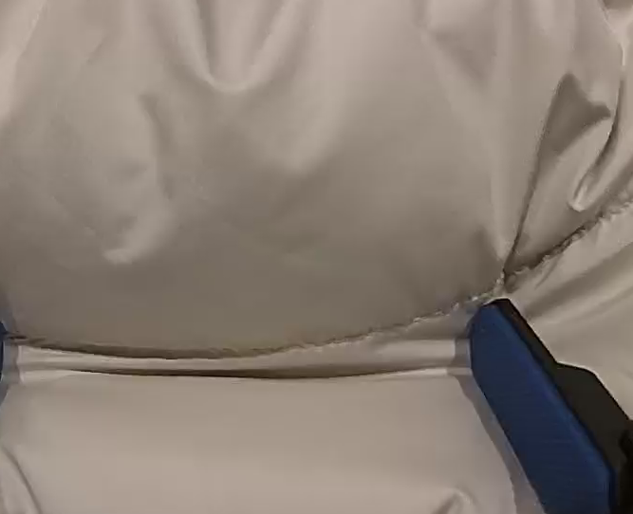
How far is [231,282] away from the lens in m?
0.102

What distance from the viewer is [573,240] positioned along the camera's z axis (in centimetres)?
11.8

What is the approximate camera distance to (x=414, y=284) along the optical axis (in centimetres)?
10.9

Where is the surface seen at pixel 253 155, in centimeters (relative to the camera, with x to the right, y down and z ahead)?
(-1.0, -1.6, 9.3)

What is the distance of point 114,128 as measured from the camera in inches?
3.54

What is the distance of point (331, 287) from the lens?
0.348ft

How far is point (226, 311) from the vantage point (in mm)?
106

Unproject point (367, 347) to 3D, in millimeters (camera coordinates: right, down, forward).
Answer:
(10, 18, 115)

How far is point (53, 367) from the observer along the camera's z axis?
0.109 metres

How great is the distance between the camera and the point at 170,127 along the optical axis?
9.1 cm

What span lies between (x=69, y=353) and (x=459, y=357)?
79mm

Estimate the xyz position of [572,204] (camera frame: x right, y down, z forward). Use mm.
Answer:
(53, -9, 113)

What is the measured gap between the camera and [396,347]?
11.6cm

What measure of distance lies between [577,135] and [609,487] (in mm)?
72
